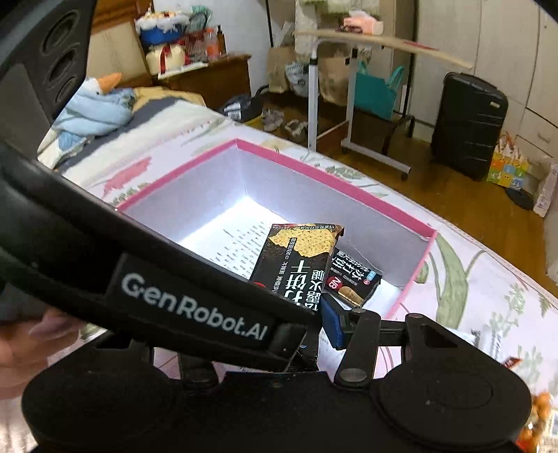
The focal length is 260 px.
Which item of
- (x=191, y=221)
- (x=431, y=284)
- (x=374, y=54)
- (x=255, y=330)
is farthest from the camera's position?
(x=374, y=54)

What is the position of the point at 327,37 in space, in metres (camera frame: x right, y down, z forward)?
(0.170, -0.681, 0.650)

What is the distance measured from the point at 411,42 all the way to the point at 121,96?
109.6 cm

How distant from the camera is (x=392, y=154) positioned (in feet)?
4.17

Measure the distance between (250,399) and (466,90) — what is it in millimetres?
1426

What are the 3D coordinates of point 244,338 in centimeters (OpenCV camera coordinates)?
(-0.9, 2.7, 7.1)

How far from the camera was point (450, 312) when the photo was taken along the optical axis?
0.25 m

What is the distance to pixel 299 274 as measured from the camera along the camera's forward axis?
165 millimetres

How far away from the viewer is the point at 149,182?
1.590 ft

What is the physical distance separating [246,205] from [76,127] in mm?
759

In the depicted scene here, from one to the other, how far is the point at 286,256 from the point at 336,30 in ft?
3.19

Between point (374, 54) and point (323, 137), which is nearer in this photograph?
point (323, 137)

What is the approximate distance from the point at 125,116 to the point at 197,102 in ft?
1.16

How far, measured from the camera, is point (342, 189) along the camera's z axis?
266 millimetres

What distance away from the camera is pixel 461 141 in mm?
1037

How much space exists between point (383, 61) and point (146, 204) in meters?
1.68

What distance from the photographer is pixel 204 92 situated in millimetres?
1039

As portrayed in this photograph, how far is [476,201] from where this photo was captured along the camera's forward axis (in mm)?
1016

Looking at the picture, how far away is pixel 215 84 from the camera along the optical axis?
3.442ft

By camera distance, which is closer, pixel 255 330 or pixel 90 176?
pixel 255 330

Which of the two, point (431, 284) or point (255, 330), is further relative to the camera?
point (431, 284)

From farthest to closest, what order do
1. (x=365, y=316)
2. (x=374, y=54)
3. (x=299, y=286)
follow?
1. (x=374, y=54)
2. (x=299, y=286)
3. (x=365, y=316)

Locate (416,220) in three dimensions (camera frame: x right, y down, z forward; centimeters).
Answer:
(12.8, -2.1, 21.5)
